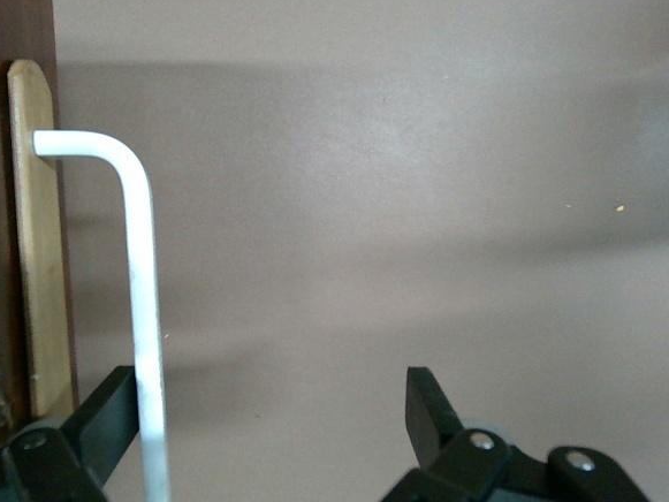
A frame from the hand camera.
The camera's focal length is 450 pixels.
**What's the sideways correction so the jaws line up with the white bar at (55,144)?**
6.5 centimeters left

